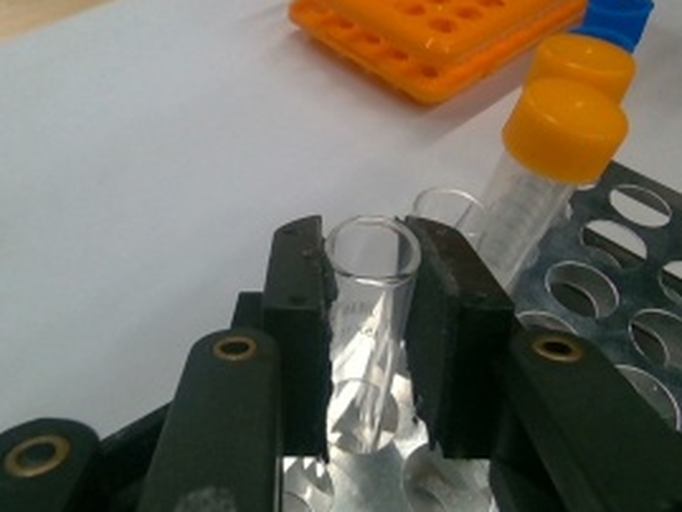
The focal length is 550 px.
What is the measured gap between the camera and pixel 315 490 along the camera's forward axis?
3.63 inches

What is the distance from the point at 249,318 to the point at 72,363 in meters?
0.14

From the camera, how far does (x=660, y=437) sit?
6.0cm

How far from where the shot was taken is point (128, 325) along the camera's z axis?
0.701 ft

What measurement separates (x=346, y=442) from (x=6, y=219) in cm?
21.5

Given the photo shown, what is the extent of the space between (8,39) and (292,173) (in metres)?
0.25

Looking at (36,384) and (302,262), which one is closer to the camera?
(302,262)

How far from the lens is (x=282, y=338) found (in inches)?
3.15

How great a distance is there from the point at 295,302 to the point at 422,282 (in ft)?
0.08

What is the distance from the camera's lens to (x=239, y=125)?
0.988ft

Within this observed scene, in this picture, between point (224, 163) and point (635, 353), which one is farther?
point (224, 163)

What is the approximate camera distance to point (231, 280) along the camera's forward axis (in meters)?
0.23

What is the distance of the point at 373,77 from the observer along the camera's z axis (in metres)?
0.34

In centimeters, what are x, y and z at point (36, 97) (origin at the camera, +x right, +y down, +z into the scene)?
(-17.1, -8.9, 29.8)

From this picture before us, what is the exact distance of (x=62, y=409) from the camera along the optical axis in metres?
0.19

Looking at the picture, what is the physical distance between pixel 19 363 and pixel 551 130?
0.20 metres

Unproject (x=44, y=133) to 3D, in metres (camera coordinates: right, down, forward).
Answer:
(-0.157, -0.065, 0.281)

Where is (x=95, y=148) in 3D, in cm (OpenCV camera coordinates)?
(-12.8, -5.6, 27.7)

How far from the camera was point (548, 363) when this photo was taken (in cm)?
7.3

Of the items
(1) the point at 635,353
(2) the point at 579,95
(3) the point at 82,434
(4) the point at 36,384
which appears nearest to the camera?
(3) the point at 82,434

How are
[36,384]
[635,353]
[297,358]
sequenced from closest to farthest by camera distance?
[297,358] → [635,353] → [36,384]

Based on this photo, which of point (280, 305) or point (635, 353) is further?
point (635, 353)

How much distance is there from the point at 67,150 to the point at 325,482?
24.5cm
